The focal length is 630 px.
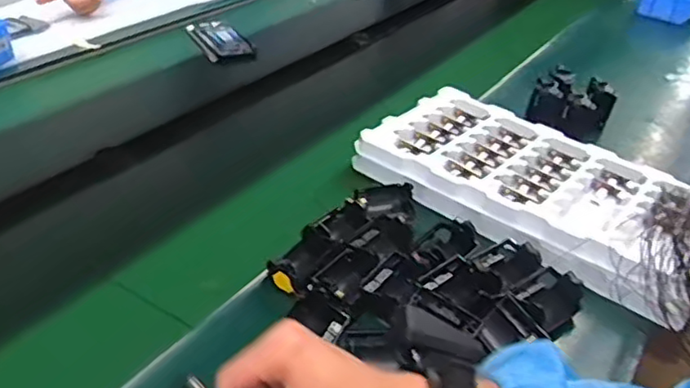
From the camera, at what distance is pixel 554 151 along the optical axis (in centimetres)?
84.7

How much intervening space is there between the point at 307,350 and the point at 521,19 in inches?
50.32

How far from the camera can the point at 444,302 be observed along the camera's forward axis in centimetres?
61.0

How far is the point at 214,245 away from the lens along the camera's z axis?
0.802 m

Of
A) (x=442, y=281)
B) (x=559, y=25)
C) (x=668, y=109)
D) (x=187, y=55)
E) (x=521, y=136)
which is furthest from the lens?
(x=559, y=25)

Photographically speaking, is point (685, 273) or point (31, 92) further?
point (31, 92)

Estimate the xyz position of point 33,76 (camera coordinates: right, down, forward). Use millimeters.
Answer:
(-534, -202, 1095)

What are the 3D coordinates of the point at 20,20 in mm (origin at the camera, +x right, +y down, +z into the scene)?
(-626, -335, 1229)

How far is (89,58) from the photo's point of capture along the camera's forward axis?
115.5 cm

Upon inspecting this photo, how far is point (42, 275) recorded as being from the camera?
781 millimetres

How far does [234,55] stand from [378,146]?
488mm

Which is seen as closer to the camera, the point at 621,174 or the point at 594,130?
the point at 621,174

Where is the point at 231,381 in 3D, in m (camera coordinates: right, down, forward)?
(-0.071, 0.117, 0.397)

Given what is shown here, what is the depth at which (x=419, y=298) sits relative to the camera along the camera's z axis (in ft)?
2.028

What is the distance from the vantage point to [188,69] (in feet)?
3.838

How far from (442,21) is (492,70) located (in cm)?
21.0

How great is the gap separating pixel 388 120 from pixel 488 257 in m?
0.265

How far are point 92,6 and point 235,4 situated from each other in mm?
344

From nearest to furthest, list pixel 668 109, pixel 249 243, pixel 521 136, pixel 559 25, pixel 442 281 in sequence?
pixel 442 281 < pixel 249 243 < pixel 521 136 < pixel 668 109 < pixel 559 25

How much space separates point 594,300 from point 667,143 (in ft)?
1.308

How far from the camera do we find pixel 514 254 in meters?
0.686

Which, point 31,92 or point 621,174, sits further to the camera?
point 31,92

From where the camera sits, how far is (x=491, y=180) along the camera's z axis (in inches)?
30.40
